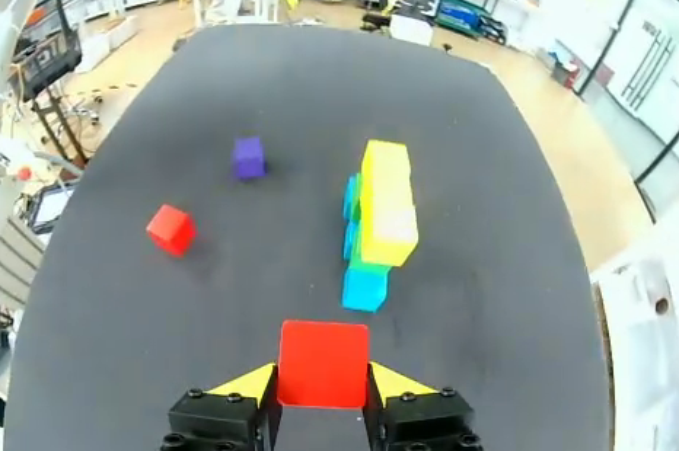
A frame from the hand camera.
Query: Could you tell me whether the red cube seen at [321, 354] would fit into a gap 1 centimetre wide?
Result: no
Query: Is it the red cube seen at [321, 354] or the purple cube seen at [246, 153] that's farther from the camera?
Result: the purple cube
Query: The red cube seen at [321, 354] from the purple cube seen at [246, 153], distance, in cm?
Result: ~24 centimetres
